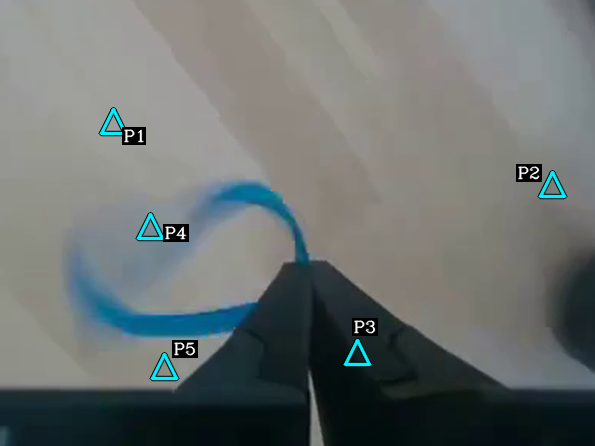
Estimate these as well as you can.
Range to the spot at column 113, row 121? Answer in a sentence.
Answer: It's about 9.2 inches away.
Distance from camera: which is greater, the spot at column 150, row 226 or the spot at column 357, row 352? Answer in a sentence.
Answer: The spot at column 150, row 226 is deeper.
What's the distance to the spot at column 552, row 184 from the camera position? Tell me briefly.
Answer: 13.0 inches from the camera.
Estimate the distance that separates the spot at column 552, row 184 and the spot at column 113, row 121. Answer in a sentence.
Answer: I get 10.6 inches.
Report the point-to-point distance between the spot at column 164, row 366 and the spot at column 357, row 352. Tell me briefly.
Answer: Straight line: 8.3 inches.
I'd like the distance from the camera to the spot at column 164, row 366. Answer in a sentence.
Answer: Its depth is about 10.0 inches.
